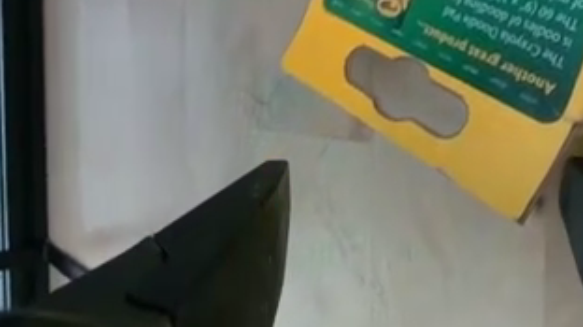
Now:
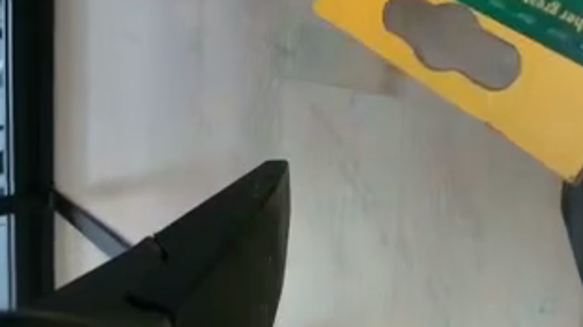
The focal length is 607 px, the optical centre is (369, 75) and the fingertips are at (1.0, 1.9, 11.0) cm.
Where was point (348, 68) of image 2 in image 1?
[319, 117]
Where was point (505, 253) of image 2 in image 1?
[470, 292]
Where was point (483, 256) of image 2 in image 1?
[451, 296]
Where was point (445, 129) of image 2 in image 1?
[408, 173]
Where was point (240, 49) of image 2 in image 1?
[218, 98]
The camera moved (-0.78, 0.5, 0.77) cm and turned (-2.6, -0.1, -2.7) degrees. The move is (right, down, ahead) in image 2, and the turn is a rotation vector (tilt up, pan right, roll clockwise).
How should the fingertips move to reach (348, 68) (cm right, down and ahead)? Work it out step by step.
Same point in image 1: (319, 117)
Lens distortion: small
With the camera's turn undone = (319, 117) rotated by (2.6, 0.1, 2.7) degrees = (319, 87)
Shift in x = 319 − 348 = -29 px
Pixels from centre = 319 − 369 = -50 px
Depth = (focal length × move right − pixels from centre × move ahead) / shift = (607 × (-0.78) − (-50) × 0.77) / (-29) = (-473.46 − (-38.5)) / (-29) = -434.96 / (-29) = 15.0 cm
Right of the camera = (x − centre x) × depth / focal length = (348 − 369) × 15.0 / 607 = -0.5 cm
Down from the camera = (y − centre y) × depth / focal length = (68 − 75) × 15.0 / 607 = -0.2 cm
From the fingertips = (right, down, depth) − fingertips = (-0.5, -0.2, 15.0) − (1.0, 1.9, 11.0) = (-1.5, -2.1, 4.0) cm
If I closed now, would that point be between the fingertips? no
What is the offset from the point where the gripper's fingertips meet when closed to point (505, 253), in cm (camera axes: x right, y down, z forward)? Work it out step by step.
Same point in image 1: (470, 292)
Lens distortion: small
With the camera's turn undone = (470, 292) rotated by (2.6, 0.1, 2.7) degrees = (460, 266)
Shift in x = 460 − 505 = -45 px
Pixels from centre = 460 − 369 = 91 px
Depth = (focal length × move right − pixels from centre × move ahead) / shift = (607 × (-0.78) − 91 × 0.77) / (-45) = (-473.46 − 70.07) / (-45) = -543.53 / (-45) = 12.1 cm
Right of the camera = (x − centre x) × depth / focal length = (505 − 369) × 12.1 / 607 = 2.7 cm
Down from the camera = (y − centre y) × depth / focal length = (253 − 75) × 12.1 / 607 = 3.5 cm
From the fingertips = (right, down, depth) − fingertips = (2.7, 3.5, 12.1) − (1.0, 1.9, 11.0) = (1.7, 1.6, 1.1) cm
If I closed now, would that point be between the fingertips? no
